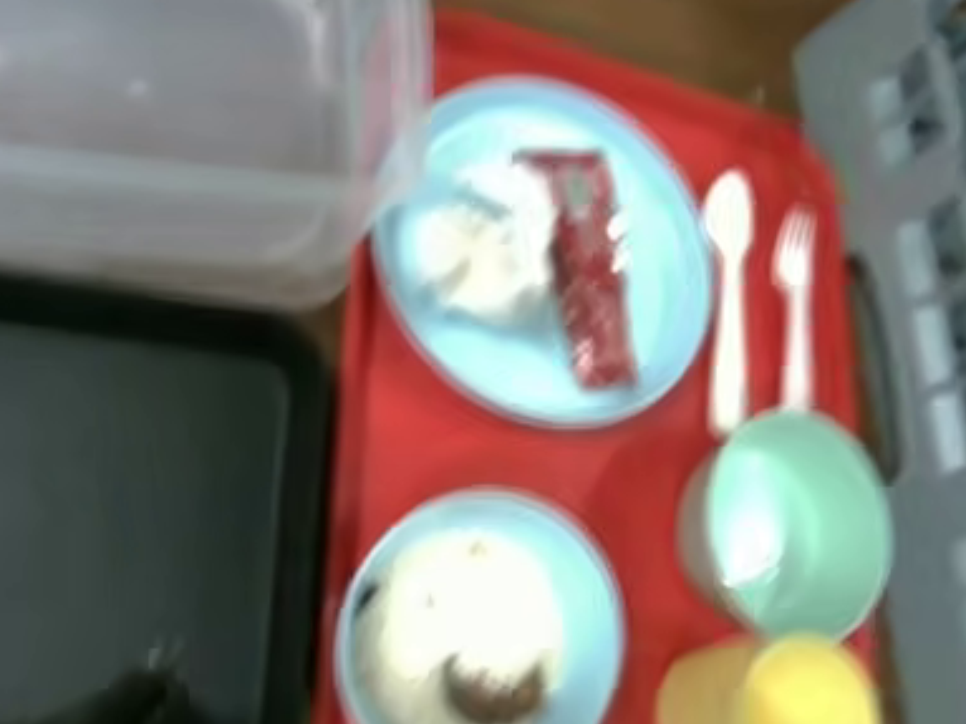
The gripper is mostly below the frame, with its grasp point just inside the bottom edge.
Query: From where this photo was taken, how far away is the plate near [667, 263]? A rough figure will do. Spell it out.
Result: forty-six centimetres
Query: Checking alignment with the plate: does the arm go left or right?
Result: right
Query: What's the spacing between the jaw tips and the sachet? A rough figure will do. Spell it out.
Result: thirty-five centimetres
